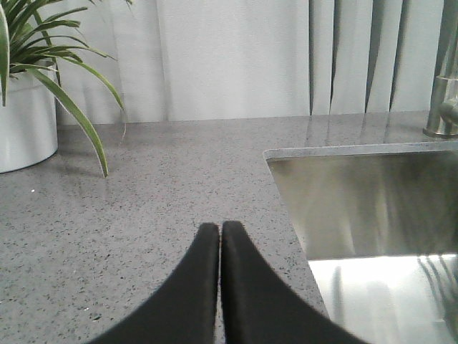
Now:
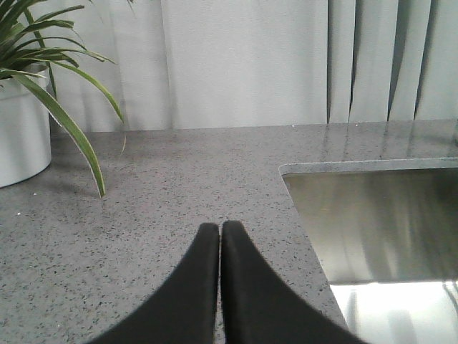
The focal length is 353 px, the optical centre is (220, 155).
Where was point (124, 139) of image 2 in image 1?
[123, 130]
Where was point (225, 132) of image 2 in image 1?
[216, 123]
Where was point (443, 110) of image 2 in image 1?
[416, 103]
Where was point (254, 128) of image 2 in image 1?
[243, 120]
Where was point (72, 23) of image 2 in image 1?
[79, 23]
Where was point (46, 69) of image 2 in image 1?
[54, 64]
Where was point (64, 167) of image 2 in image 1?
[69, 153]
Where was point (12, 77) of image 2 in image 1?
[26, 70]
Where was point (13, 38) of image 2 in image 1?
[24, 37]
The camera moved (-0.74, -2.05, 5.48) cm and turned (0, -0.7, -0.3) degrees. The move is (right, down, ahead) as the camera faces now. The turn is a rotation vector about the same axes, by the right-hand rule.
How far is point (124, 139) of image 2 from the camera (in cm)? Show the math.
Same point in image 1: (123, 130)
Lens distortion: small
With the camera's turn undone = (123, 130) rotated by (0, 0.7, 0.3) degrees = (128, 130)
Shift in y = 130 - 139 = -9 px, too small to triangulate
Depth ≈ 60.3 cm
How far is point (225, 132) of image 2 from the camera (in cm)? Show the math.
Same point in image 1: (216, 123)
Lens distortion: small
With the camera's turn undone = (216, 123) rotated by (0, 0.7, 0.3) degrees = (220, 123)
Shift in y = 123 - 132 = -9 px, too small to triangulate
Depth ≈ 61.7 cm
